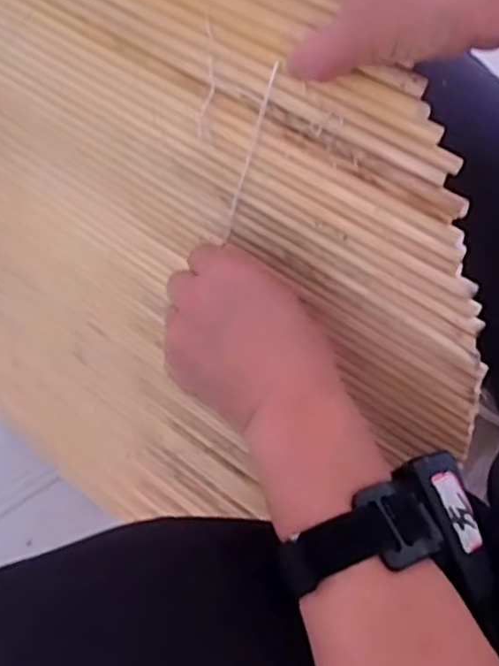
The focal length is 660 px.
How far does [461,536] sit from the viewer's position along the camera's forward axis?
12.84 inches

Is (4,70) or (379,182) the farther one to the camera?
(4,70)

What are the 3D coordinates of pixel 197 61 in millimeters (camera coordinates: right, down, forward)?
(-27, -143, 342)

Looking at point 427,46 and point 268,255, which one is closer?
point 427,46

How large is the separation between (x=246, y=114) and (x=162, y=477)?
37.1 cm

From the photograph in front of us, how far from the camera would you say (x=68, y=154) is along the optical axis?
443 mm

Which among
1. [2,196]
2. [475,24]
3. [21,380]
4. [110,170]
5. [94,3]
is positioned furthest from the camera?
[21,380]

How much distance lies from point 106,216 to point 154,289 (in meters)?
0.060

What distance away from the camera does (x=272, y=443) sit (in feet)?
1.056

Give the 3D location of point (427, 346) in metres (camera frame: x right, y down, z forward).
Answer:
(0.098, 0.007, 0.361)

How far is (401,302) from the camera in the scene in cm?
35.3

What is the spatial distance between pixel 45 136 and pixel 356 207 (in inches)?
9.16

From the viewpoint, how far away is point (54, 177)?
1.524 ft

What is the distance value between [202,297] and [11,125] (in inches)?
9.00

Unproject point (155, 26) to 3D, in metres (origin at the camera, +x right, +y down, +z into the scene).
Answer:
(-0.050, -0.163, 0.345)

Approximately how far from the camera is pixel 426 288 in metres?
0.340

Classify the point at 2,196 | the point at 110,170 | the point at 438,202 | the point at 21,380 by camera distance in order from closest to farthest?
the point at 438,202 < the point at 110,170 < the point at 2,196 < the point at 21,380

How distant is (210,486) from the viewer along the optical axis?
22.59 inches

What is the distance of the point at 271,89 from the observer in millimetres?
324

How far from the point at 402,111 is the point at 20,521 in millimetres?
633

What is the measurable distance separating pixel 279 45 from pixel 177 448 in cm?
35.6

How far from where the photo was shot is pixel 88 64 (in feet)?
1.271

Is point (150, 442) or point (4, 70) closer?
point (4, 70)
